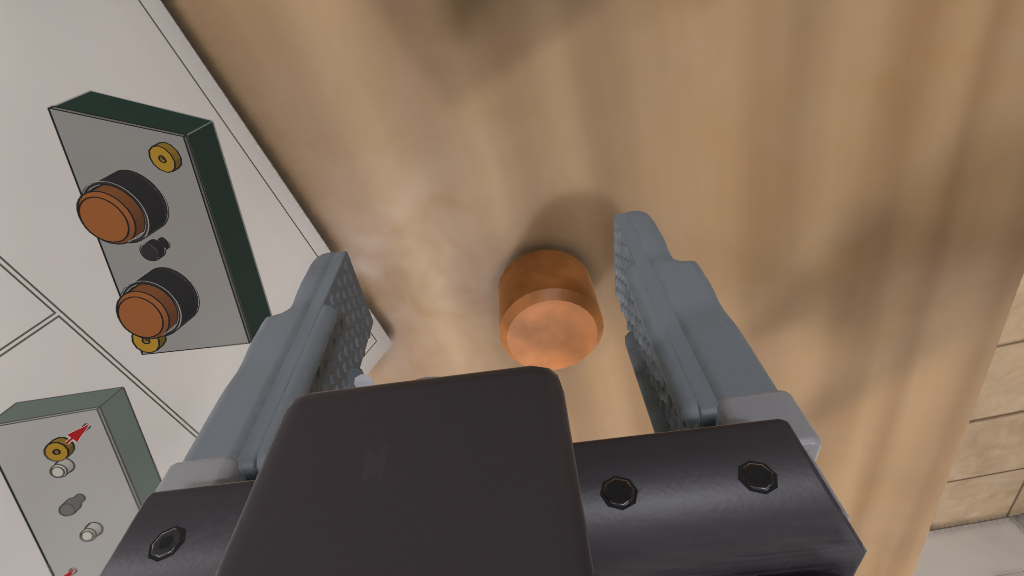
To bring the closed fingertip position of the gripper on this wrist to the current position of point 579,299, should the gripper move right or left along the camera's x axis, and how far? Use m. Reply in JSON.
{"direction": "right", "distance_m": 0.038}

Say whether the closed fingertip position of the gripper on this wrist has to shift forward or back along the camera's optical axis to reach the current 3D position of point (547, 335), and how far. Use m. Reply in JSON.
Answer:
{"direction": "forward", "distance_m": 0.077}

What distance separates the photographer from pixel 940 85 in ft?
0.719

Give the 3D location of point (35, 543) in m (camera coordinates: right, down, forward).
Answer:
(-0.149, 0.080, 0.159)

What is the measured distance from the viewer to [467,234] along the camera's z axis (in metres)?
0.251

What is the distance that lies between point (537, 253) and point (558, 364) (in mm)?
55

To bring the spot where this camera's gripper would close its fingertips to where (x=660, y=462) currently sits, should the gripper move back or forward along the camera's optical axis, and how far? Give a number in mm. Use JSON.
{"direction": "back", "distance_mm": 89}

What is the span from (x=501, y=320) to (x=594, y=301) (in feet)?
0.143

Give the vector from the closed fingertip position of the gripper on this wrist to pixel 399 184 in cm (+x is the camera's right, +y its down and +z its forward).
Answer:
(-4.4, -4.2, 7.7)

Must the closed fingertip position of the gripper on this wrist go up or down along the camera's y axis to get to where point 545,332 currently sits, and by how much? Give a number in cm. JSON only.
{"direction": "down", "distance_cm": 2.6}

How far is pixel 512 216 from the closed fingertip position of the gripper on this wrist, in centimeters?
9.4

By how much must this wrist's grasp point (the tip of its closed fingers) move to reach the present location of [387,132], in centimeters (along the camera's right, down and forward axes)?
(-4.6, -6.2, 6.3)

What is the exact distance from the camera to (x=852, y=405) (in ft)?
1.096

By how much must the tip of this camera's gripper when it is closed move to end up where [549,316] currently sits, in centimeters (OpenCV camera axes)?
(2.5, 1.8, 7.1)

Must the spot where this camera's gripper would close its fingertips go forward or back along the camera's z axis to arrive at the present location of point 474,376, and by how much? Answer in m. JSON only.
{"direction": "back", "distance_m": 0.102}

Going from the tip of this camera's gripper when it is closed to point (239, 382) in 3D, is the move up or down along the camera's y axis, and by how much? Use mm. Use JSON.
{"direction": "down", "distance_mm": 26}

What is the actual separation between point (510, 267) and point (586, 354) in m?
0.057

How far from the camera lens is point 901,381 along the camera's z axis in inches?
12.72

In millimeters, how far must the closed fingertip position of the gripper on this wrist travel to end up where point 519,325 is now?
77

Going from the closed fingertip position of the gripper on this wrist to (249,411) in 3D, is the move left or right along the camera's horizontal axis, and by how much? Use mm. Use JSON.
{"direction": "left", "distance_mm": 44}
